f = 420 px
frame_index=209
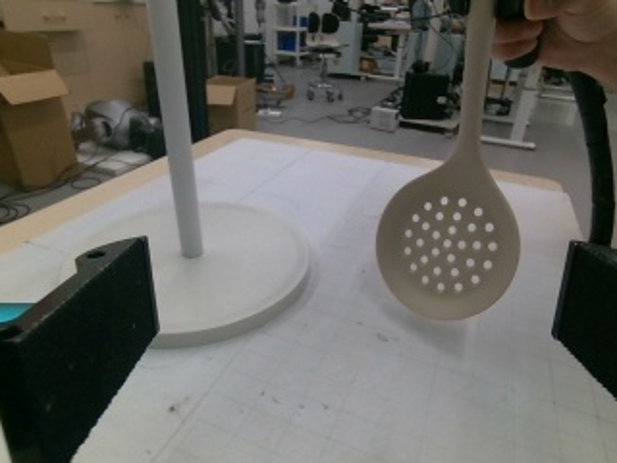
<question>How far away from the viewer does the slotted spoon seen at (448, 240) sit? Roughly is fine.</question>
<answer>29cm</answer>
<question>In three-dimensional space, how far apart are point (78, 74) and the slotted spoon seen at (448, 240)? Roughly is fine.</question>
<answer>302cm</answer>
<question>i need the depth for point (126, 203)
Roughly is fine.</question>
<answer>48cm</answer>
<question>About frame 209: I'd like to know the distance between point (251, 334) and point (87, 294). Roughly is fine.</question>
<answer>24cm</answer>
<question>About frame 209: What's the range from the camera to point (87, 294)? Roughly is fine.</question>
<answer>7cm</answer>
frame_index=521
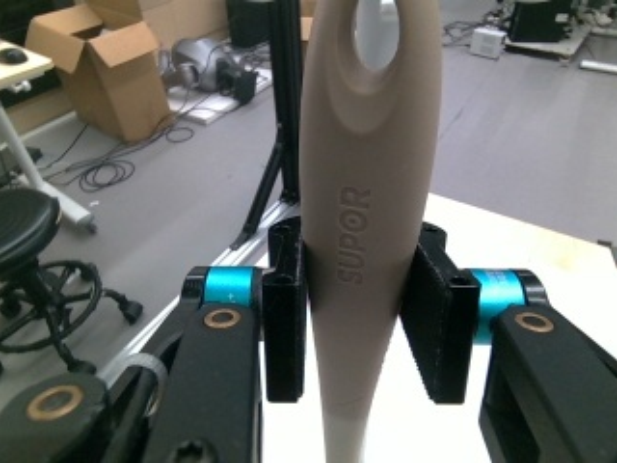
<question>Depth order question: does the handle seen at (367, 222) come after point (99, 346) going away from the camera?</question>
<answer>No</answer>
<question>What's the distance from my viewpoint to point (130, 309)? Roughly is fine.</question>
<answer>129cm</answer>
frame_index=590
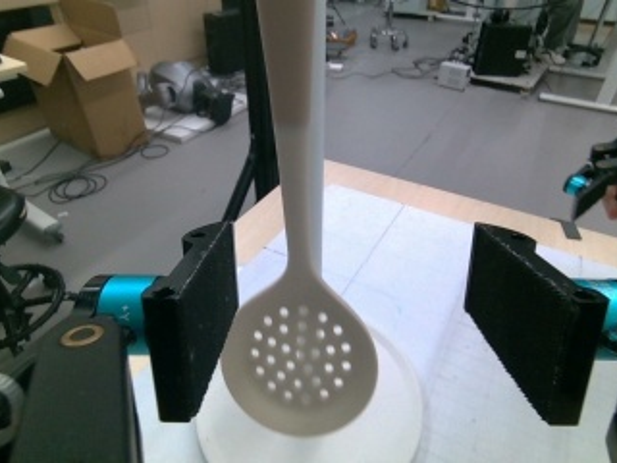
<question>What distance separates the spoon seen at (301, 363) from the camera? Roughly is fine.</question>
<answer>27cm</answer>
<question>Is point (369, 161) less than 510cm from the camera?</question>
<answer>Yes</answer>
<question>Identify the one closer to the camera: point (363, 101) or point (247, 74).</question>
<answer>Point (247, 74)</answer>
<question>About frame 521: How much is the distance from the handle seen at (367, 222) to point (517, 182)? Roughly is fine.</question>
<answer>190cm</answer>
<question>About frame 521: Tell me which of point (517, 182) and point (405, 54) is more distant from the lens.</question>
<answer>Point (517, 182)</answer>
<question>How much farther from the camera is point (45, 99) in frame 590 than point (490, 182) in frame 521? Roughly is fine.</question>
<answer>32cm</answer>
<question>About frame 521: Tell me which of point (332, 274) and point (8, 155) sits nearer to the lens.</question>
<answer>Point (332, 274)</answer>
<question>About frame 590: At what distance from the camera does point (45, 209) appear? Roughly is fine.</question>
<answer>175cm</answer>
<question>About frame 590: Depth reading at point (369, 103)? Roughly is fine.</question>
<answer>268cm</answer>
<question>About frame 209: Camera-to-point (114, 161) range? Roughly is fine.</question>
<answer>228cm</answer>
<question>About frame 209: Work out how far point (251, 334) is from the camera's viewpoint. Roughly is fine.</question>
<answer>30cm</answer>
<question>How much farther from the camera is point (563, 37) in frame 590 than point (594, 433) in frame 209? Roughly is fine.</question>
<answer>319cm</answer>
